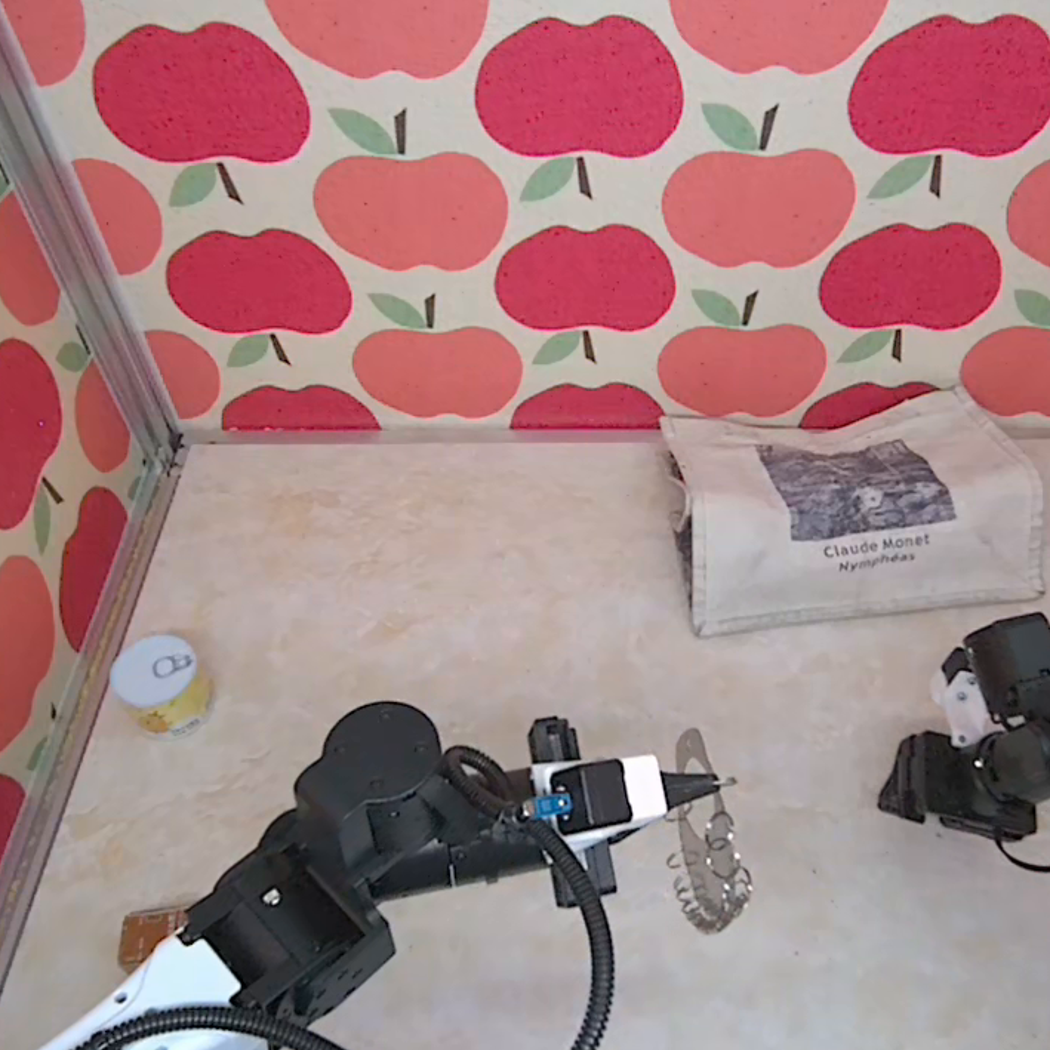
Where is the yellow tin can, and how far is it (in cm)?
(162, 679), 97.1 cm
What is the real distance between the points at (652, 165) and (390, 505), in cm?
44.9
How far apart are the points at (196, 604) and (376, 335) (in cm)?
34.3
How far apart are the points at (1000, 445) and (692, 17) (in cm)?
52.7
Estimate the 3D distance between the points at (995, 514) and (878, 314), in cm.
26.0
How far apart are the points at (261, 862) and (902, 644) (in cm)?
68.6
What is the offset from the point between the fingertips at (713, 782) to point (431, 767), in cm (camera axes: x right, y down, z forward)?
-14.4, -3.3, -11.6
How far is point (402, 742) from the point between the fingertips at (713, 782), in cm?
19.7
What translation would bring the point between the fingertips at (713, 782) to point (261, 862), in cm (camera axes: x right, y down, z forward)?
-24.0, 2.4, -7.5
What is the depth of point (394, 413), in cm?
127.9
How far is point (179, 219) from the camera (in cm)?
107.9
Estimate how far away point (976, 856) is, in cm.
91.9
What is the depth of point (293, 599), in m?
1.103
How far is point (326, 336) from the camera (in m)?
1.182
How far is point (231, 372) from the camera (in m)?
1.229
